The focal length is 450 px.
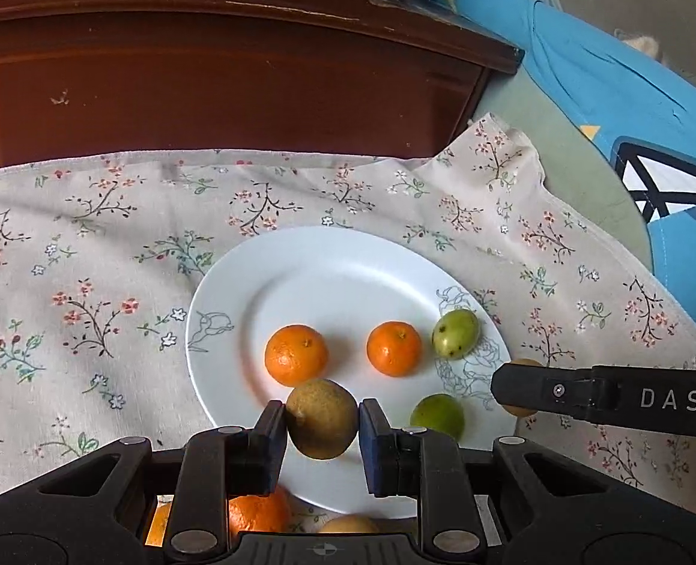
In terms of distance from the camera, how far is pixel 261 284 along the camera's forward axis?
271mm

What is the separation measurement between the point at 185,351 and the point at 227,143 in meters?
0.198

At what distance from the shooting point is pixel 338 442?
136 millimetres

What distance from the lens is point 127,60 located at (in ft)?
0.850

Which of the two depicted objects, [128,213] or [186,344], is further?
[128,213]

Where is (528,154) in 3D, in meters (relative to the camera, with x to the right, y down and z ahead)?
(0.169, -0.120, 0.382)

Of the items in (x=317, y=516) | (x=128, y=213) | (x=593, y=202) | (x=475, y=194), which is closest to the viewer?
(x=317, y=516)

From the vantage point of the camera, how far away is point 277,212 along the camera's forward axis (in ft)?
1.084

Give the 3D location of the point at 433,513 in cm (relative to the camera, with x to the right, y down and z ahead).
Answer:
(1.5, 3.9, 6.8)

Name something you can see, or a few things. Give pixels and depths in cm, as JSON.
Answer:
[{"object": "green citrus", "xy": [437, 415], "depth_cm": 21.6}, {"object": "white plate", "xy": [326, 273], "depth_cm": 30.0}, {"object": "spotted green fruit", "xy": [456, 333], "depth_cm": 26.8}, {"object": "brown kiwi", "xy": [323, 418], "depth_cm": 13.5}, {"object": "dark wooden cabinet", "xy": [230, 81], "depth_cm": 30.9}]

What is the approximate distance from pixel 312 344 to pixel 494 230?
27.2 cm

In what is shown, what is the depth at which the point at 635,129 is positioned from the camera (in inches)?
11.35

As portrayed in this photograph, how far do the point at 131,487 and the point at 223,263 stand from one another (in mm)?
200

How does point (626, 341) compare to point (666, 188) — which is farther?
point (626, 341)

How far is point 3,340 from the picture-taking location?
19.1 cm

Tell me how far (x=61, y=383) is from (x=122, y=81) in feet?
0.701

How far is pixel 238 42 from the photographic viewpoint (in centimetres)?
28.6

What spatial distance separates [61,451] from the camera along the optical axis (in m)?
0.168
